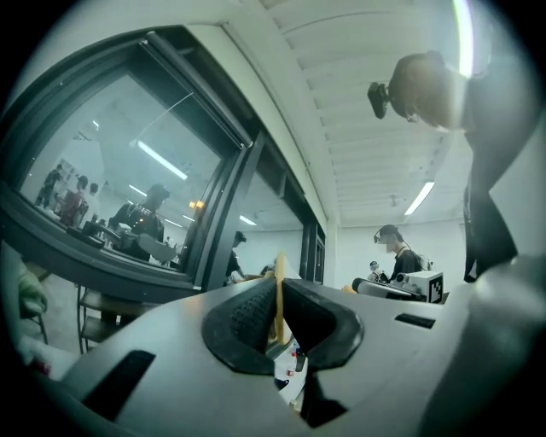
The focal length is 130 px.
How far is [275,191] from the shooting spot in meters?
1.51

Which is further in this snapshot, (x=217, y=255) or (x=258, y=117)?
(x=258, y=117)

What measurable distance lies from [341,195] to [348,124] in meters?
1.71

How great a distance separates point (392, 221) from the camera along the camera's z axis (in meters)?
3.29

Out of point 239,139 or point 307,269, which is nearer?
point 239,139

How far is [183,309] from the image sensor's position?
0.05m

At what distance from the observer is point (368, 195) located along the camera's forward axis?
8.406 feet

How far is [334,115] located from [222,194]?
1.73 metres

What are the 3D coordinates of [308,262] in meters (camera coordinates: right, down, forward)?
(0.529, 0.740, 2.013)

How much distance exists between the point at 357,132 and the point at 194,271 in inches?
88.60

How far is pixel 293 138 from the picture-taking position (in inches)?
53.98

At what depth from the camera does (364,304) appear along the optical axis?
0.06 metres

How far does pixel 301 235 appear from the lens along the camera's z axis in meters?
2.28

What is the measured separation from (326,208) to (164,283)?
9.965 ft

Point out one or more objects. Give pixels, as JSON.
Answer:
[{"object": "slipper", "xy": [277, 290]}]

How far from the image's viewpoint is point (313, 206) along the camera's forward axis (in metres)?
1.91

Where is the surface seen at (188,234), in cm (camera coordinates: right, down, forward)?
(-39.1, 7.6, 50.7)

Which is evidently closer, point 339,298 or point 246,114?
point 339,298
